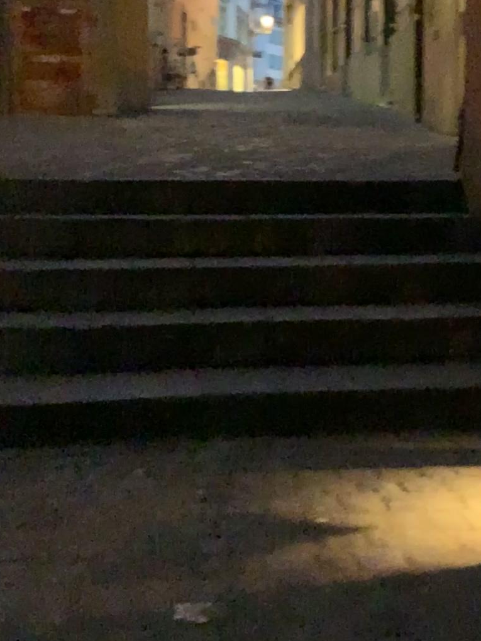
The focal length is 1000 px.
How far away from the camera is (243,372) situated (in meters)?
3.32

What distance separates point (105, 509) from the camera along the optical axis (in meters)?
2.56

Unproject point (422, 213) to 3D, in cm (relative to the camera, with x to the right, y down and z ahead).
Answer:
(79, -46, 430)

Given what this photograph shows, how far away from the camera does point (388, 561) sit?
2255 millimetres

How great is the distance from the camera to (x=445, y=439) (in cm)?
304

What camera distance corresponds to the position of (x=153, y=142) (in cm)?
493

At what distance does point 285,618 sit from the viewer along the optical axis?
2001 mm

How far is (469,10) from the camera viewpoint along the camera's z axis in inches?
162

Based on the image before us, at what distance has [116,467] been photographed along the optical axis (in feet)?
9.41

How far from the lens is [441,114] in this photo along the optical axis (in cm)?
479

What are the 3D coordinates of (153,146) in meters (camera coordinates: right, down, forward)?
(-0.43, -0.84, 4.88)
